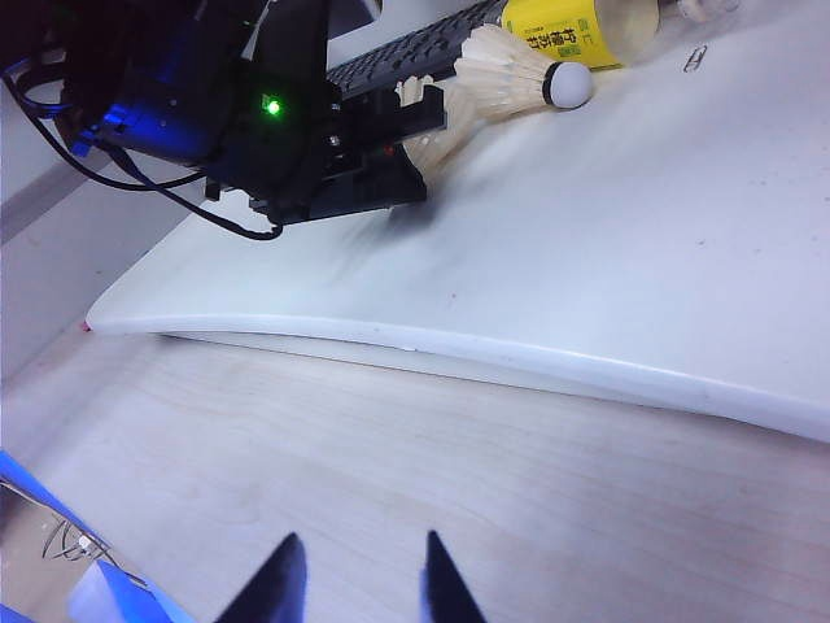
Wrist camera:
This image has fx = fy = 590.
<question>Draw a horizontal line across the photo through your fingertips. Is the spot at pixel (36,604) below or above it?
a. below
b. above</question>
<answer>a. below</answer>
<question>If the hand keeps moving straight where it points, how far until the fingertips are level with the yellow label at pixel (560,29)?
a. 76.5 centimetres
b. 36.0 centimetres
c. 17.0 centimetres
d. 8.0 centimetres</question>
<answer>b. 36.0 centimetres</answer>
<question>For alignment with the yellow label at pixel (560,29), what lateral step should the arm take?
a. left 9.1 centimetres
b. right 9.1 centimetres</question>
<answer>b. right 9.1 centimetres</answer>
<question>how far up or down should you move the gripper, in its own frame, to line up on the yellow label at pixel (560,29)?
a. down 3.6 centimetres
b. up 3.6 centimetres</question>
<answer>b. up 3.6 centimetres</answer>
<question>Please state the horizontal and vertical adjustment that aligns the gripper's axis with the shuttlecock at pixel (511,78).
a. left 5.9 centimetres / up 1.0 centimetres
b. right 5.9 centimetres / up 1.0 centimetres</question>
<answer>b. right 5.9 centimetres / up 1.0 centimetres</answer>
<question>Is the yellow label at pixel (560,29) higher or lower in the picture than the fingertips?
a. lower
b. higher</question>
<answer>b. higher</answer>
